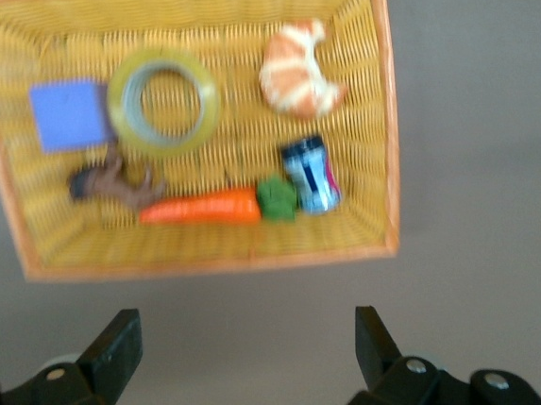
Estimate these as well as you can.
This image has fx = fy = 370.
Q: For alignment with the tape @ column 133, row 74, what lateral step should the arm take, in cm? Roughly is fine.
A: left: 13 centimetres
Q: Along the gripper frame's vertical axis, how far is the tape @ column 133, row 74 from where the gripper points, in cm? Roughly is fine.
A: up: 14 centimetres
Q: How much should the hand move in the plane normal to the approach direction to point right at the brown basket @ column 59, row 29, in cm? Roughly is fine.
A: left: 21 centimetres, up: 19 centimetres
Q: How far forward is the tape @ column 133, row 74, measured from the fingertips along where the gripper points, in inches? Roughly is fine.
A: about 9 inches
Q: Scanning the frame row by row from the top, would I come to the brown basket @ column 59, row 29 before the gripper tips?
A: yes
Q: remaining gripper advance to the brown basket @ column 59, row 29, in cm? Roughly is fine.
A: about 24 centimetres
